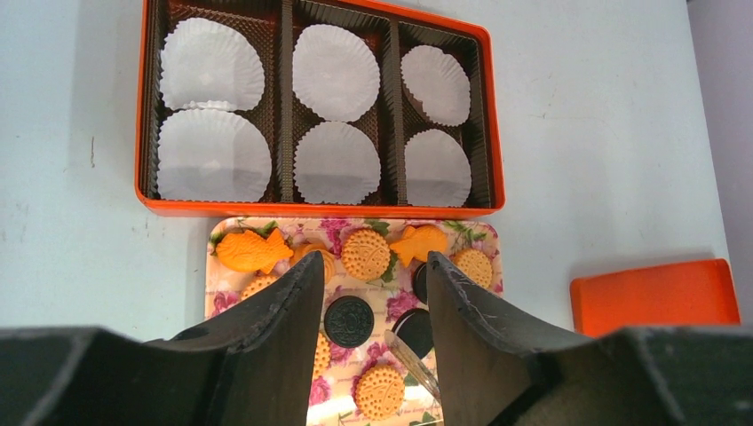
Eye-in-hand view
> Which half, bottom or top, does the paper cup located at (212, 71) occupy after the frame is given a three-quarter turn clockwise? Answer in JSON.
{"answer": "bottom"}
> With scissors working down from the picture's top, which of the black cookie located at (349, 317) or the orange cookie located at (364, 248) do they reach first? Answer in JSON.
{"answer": "the orange cookie"}
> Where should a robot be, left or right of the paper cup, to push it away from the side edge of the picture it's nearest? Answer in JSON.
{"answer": "left"}
